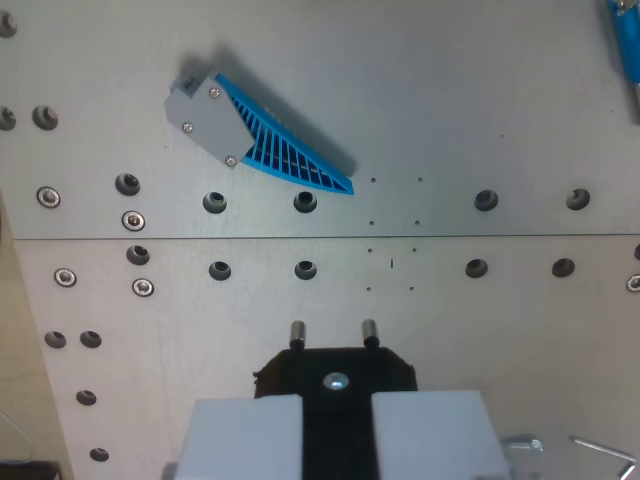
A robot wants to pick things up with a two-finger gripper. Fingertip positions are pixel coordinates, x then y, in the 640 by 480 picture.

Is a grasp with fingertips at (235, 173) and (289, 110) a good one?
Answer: Yes

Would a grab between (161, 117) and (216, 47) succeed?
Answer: No

